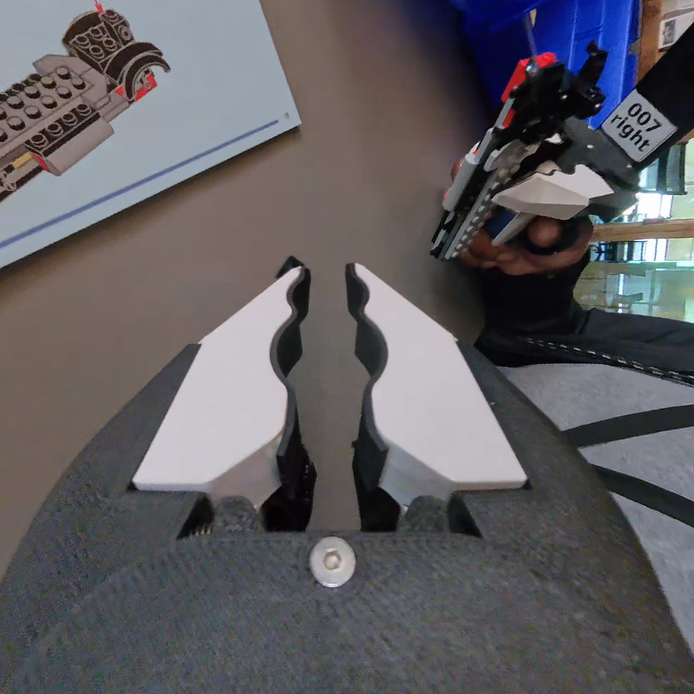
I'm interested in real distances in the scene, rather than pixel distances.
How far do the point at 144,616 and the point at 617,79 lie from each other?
572 mm

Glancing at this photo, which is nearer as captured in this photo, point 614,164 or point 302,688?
point 302,688

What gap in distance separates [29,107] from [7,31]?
18mm

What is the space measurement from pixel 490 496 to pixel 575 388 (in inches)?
12.84

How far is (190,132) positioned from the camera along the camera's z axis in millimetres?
126

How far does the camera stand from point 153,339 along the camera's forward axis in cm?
13.1

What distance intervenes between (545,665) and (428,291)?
0.279 meters

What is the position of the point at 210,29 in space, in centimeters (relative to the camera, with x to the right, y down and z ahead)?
(-5.1, -12.0, 12.5)

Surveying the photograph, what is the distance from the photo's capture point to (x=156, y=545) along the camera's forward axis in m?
0.058

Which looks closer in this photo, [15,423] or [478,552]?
[478,552]

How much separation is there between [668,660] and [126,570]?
6.9cm

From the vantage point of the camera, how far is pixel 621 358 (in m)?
0.363

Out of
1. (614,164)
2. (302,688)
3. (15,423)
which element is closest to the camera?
(302,688)

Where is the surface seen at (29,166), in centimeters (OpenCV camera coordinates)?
(-8.6, -5.0, 9.2)

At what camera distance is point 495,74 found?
0.315 m

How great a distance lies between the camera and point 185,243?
13.3 centimetres

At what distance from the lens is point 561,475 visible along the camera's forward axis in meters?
0.069

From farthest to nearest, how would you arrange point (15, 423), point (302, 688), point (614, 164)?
point (614, 164), point (15, 423), point (302, 688)

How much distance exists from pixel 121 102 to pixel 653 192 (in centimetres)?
243.9

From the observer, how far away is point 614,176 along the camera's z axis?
0.239 meters

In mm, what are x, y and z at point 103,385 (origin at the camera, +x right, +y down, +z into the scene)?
(-80, 11, 120)

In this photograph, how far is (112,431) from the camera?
0.073 meters
